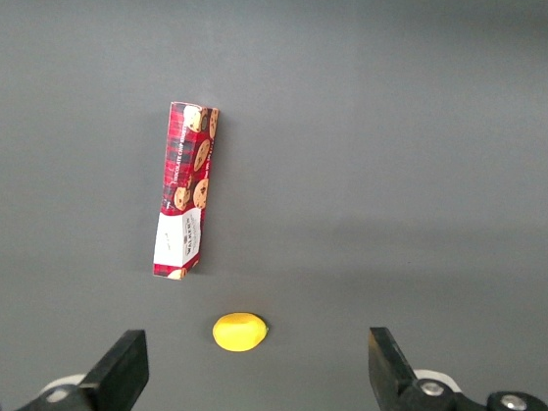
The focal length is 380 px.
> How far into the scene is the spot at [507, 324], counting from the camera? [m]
Close to 0.605 m.
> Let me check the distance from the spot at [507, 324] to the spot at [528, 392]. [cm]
Around 17.5 cm, point to point.
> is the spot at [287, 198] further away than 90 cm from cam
nope
